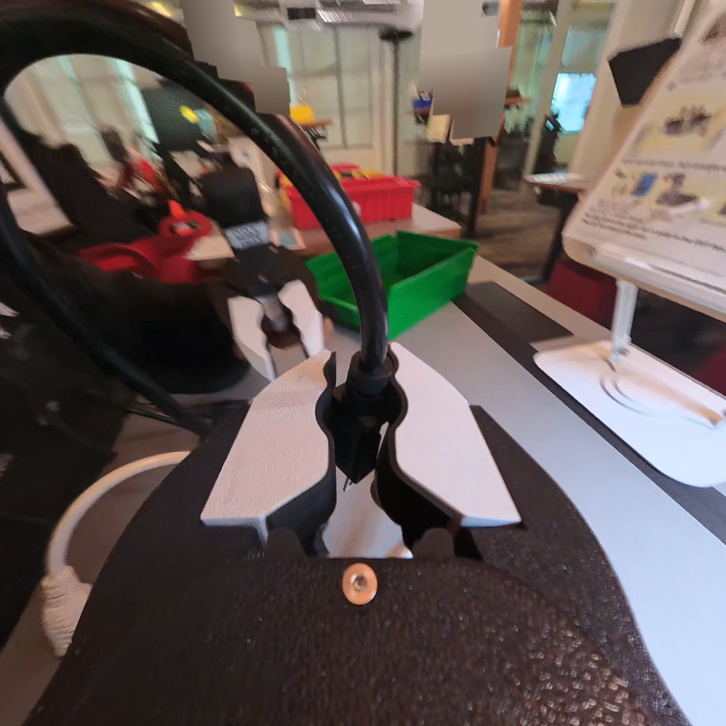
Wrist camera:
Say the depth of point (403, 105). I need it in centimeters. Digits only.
434.5
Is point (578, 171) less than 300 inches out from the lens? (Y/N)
Y
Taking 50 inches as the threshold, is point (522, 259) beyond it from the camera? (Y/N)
Y
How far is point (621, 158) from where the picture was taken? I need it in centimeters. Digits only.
35.7
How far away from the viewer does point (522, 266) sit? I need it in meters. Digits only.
2.737
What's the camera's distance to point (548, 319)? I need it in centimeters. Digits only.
56.0
